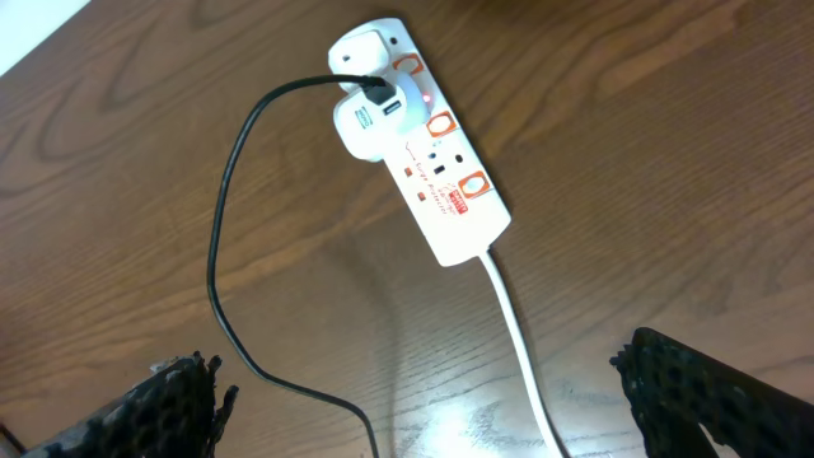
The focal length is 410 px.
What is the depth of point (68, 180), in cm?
44.3
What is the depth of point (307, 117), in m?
0.372
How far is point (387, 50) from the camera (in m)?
0.325
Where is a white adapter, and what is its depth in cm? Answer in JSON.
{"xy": [402, 129], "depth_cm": 29.9}
